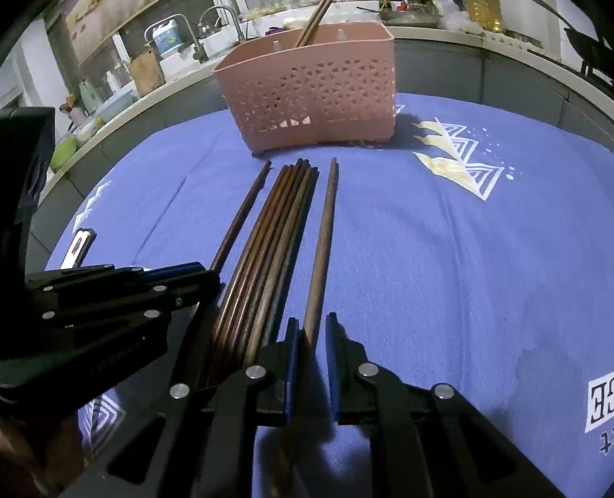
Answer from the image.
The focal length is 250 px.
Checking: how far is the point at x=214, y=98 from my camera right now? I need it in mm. 661 mm
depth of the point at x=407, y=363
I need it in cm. 10.5 cm
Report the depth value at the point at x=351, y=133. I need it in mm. 216 mm
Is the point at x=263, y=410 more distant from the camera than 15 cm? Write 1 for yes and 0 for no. 0
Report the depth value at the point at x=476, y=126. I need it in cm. 22.1 cm
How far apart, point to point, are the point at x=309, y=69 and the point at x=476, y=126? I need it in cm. 21.0 cm
